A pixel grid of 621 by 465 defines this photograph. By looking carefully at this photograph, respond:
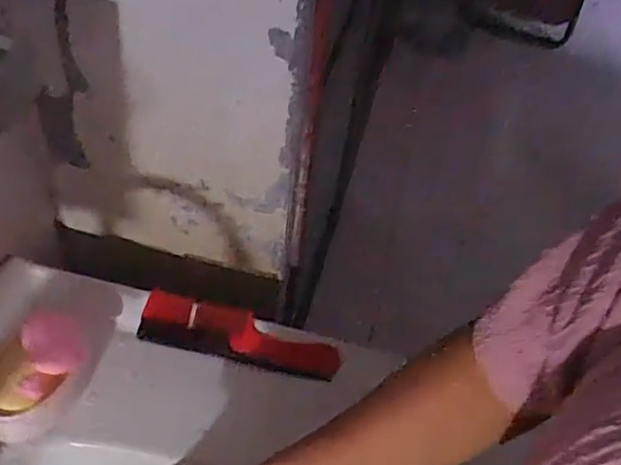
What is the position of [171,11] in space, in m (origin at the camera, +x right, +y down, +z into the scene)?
(-0.120, -0.192, 0.533)

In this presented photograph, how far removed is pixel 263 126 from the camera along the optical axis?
596 mm

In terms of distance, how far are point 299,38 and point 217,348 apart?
33.0cm

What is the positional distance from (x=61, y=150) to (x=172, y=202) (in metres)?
0.135

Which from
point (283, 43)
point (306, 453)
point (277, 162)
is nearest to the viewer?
point (306, 453)

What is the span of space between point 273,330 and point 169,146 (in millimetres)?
221

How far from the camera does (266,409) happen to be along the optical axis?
0.621 metres

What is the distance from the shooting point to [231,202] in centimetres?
67.0

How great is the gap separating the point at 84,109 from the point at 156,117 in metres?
0.076

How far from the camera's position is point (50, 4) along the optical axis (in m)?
0.550

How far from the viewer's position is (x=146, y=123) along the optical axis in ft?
2.050

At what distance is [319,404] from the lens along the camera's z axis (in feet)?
2.047

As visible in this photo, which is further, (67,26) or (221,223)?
(221,223)

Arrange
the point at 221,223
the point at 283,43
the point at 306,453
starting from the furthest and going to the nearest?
the point at 221,223, the point at 283,43, the point at 306,453

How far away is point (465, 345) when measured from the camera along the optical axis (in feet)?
1.473

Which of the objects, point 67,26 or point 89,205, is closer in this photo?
point 67,26

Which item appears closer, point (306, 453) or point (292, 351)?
point (306, 453)

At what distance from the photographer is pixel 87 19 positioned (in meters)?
0.556

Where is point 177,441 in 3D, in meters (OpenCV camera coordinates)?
(-0.129, 0.202, 0.595)

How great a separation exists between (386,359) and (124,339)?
27.6 cm

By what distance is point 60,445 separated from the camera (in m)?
0.567

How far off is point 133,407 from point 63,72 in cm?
33.8

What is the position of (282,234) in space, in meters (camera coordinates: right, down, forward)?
(-0.032, 0.003, 0.683)
